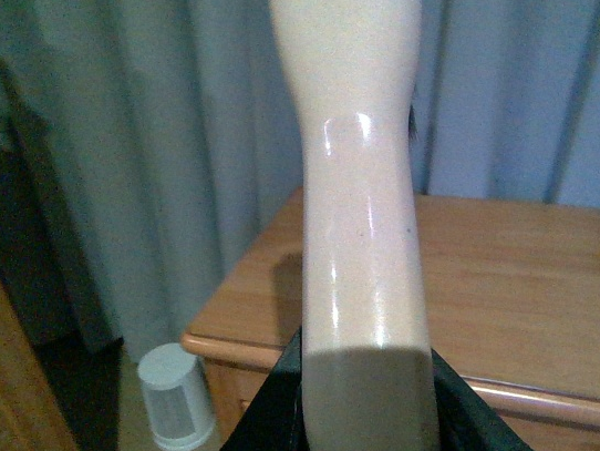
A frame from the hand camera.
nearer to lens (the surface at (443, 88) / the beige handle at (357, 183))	beige handle at (357, 183)
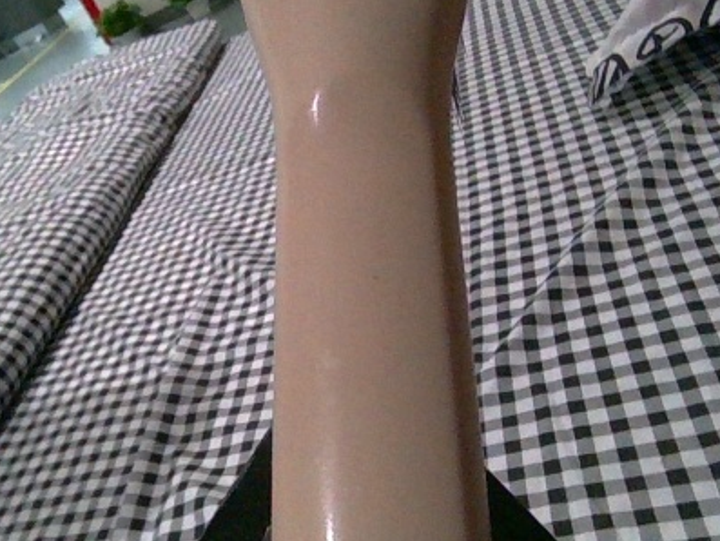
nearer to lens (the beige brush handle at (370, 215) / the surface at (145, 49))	beige brush handle at (370, 215)
